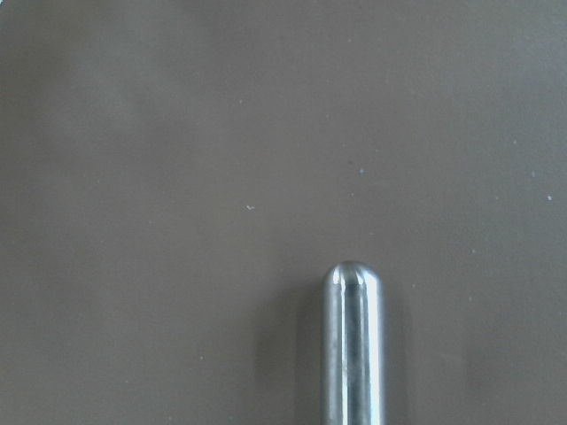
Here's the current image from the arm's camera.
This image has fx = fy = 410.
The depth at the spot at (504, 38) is 18.2 cm.
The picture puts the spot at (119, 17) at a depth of 19.8 cm.
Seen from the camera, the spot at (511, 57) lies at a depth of 18.1 cm.
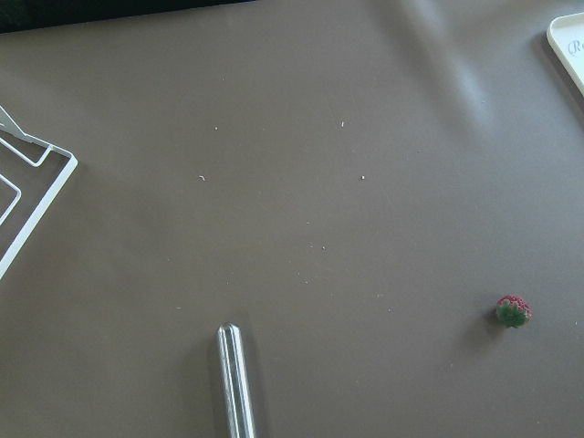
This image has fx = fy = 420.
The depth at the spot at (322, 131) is 49.4 cm.
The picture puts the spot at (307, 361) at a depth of 40.2 cm.
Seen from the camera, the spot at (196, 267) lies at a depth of 42.0 cm.
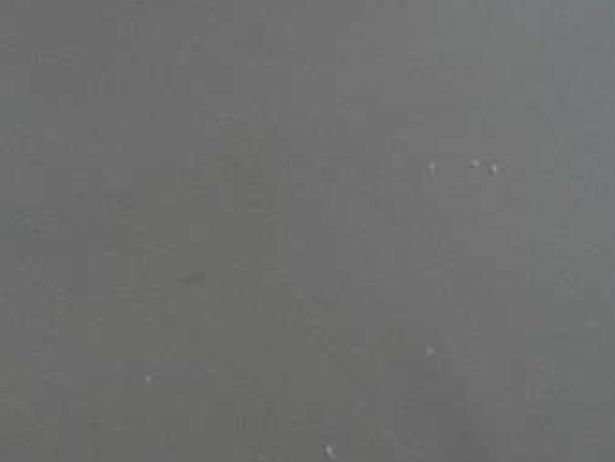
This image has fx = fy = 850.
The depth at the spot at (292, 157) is 18.3 cm.
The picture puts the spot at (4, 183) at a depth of 18.6 cm.
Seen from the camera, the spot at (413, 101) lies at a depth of 18.5 cm.
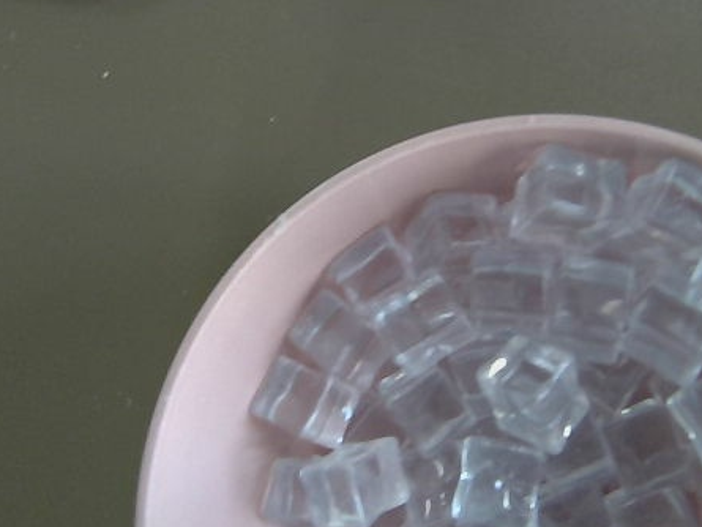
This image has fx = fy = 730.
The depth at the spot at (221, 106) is 30.1 cm.
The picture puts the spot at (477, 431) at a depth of 21.8 cm.
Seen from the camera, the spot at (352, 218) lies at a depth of 20.6 cm.
